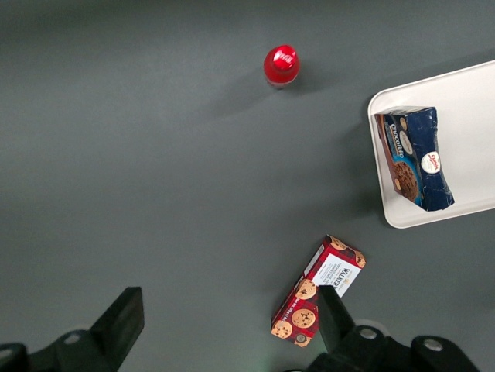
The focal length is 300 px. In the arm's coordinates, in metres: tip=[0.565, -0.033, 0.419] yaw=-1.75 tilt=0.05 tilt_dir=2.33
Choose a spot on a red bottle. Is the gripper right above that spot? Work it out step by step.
Red bottle: at (281, 66)
Where the gripper would land: (248, 174)
Error right in the picture: about 0.051 m
Error up in the picture: about 0.167 m
Picture right, in the arm's axes = (cos(yaw), sin(yaw)) = (cos(-1.75), sin(-1.75)) = (-0.178, -0.984)
Picture up, in the arm's axes = (-sin(yaw), cos(yaw)) = (0.984, -0.178)
Move = error right * picture right + error up * picture up = 0.051 * (-0.178, -0.984) + 0.167 * (0.984, -0.178) = (0.155, -0.080) m
Target = tip + move = (0.565, -0.033) + (0.155, -0.080) = (0.720, -0.113) m
Distance to move = sqrt(0.155^2 + (-0.080)^2) = 0.174 m
Lined up (within 0.02 m)? 0.174 >= 0.02, so no
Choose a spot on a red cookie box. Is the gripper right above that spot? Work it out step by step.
Red cookie box: at (336, 263)
Where the gripper would land: (248, 174)
Error right in the picture: about 0.157 m
Error up in the picture: about -0.158 m
Picture right, in the arm's axes = (cos(yaw), sin(yaw)) = (cos(-1.75), sin(-1.75)) = (-0.178, -0.984)
Picture up, in the arm's axes = (-sin(yaw), cos(yaw)) = (0.984, -0.178)
Move = error right * picture right + error up * picture up = 0.157 * (-0.178, -0.984) + (-0.158) * (0.984, -0.178) = (-0.183, -0.126) m
Target = tip + move = (0.565, -0.033) + (-0.183, -0.126) = (0.382, -0.159) m
Distance to move = sqrt((-0.183)^2 + (-0.126)^2) = 0.222 m
Lined up (within 0.02 m)? 0.222 >= 0.02, so no
